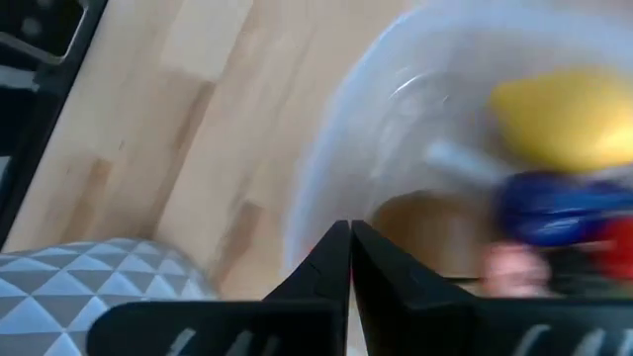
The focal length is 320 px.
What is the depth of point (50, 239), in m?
0.198
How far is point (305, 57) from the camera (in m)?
0.181
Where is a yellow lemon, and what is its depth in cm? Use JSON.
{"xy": [564, 110], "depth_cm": 12.5}
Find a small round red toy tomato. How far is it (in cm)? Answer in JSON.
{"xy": [616, 232], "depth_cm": 11.9}
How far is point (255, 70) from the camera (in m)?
0.185
